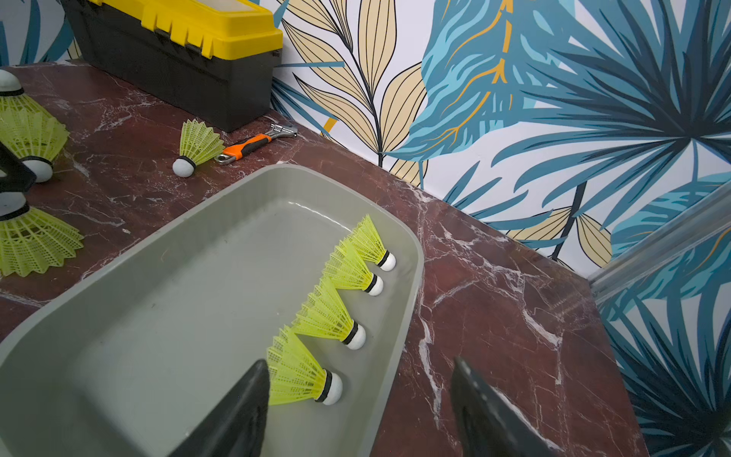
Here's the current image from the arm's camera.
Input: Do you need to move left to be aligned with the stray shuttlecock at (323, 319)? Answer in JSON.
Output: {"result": true}
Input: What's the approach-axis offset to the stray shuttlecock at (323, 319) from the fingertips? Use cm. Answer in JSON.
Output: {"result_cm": 13.5}
